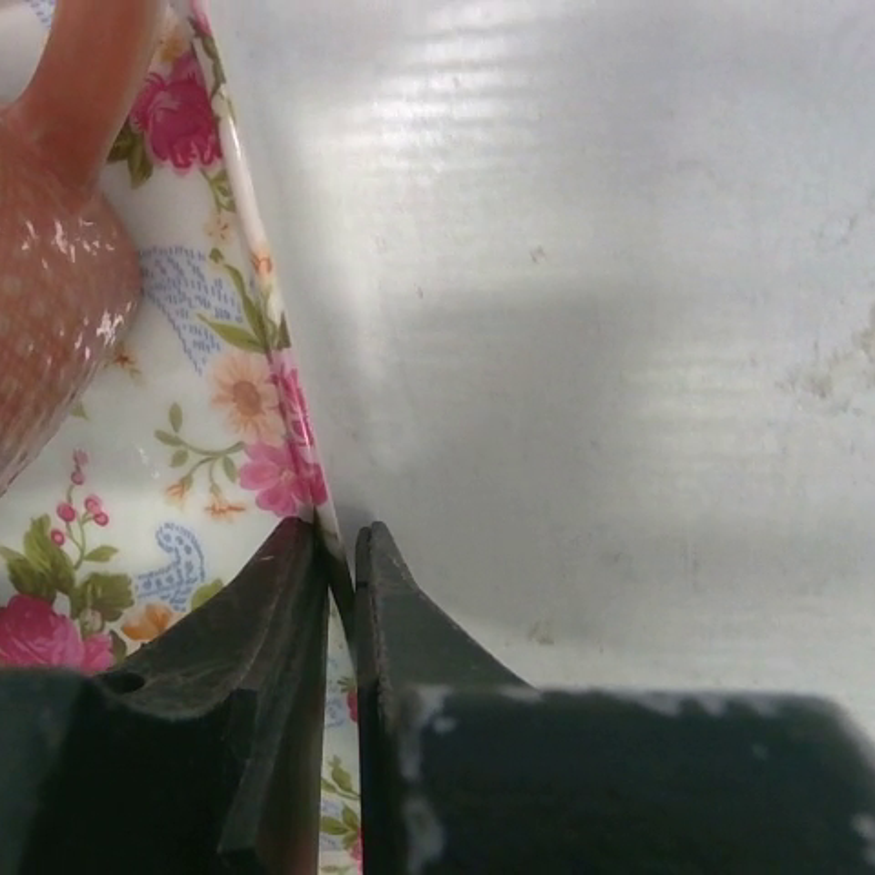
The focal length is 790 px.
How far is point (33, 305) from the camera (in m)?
0.096
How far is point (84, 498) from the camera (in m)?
0.156
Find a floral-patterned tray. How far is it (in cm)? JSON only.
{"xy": [175, 469], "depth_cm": 15.0}
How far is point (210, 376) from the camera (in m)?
0.142
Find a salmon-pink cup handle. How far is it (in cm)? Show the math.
Pixel: (68, 113)
Endpoints: (42, 58), (133, 100)
Size in the image = sqrt((133 - 42)^2 + (100 - 58)^2) = 100 px
Actual size ≈ 1.3 cm
Depth = focal length * actual size / size in the image = 790 * 1.3 / 100 = 10.3 cm
